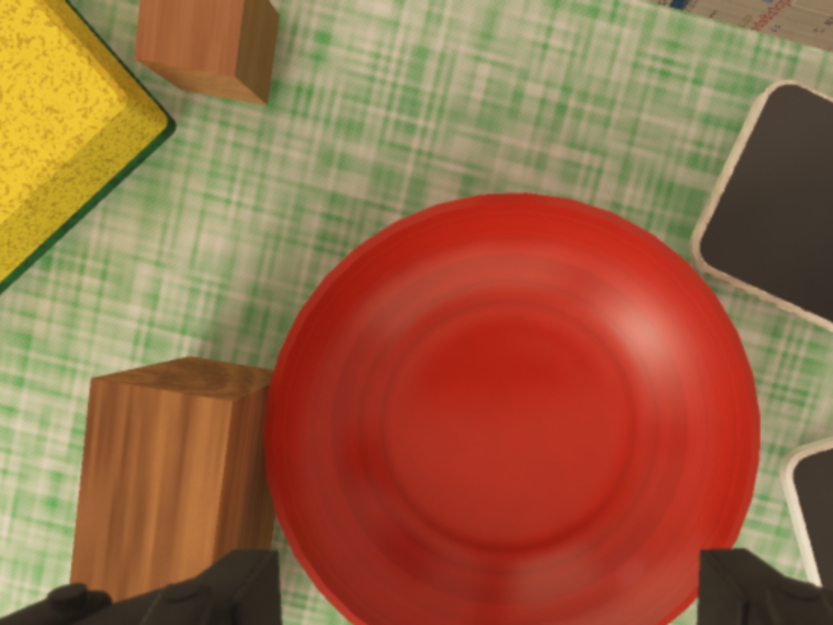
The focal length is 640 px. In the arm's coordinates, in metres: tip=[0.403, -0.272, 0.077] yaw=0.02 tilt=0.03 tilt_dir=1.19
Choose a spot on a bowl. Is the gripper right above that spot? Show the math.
Bowl: pixel (511, 432)
Where the gripper would land: (482, 427)
Offset right in the picture ≈ 0.011 m
Offset up in the picture ≈ -0.002 m
Picture right, in the arm's axes = (cos(yaw), sin(yaw)) = (cos(0.02), sin(0.02)) = (1.000, 0.020)
Picture up, in the arm's axes = (-sin(yaw), cos(yaw)) = (-0.020, 1.000)
Move = offset right · picture right + offset up · picture up = 0.011 · (1.000, 0.020) + (-0.002) · (-0.020, 1.000) = (0.011, -0.002) m
Target = tip + move = (0.403, -0.272) + (0.011, -0.002) = (0.414, -0.274) m
Distance to move = √(0.011² + (-0.002)²) = 0.011 m
Lined up (within 0.02 m)? 0.011 < 0.02, so yes
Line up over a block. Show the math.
Block: pixel (171, 474)
Where the gripper would land: (482, 427)
Offset right in the picture ≈ -0.092 m
Offset up in the picture ≈ 0.000 m
Picture right, in the arm's axes = (cos(yaw), sin(yaw)) = (cos(0.02), sin(0.02)) = (1.000, 0.020)
Picture up, in the arm's axes = (-sin(yaw), cos(yaw)) = (-0.020, 1.000)
Move = offset right · picture right + offset up · picture up = -0.092 · (1.000, 0.020) + 0.000 · (-0.020, 1.000) = (-0.092, -0.002) m
Target = tip + move = (0.403, -0.272) + (-0.092, -0.002) = (0.311, -0.274) m
Distance to move = √((-0.092)² + (-0.002)²) = 0.092 m
Already lined up (within 0.02 m)? 0.092 ≥ 0.02, so no
